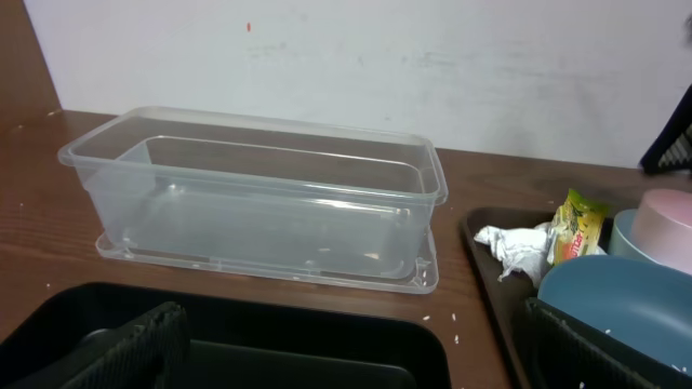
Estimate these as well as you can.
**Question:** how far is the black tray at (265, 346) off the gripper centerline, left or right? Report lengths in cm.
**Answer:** left by 6.1

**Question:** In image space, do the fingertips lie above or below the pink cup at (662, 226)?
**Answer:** below

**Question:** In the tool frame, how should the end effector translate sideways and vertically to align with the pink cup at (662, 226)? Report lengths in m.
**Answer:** right by 0.276; down by 0.086

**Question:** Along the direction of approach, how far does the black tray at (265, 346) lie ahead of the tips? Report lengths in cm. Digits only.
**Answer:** 11.3

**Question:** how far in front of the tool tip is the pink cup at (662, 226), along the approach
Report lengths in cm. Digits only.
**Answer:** 19.2

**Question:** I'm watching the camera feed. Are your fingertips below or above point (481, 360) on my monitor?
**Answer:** above

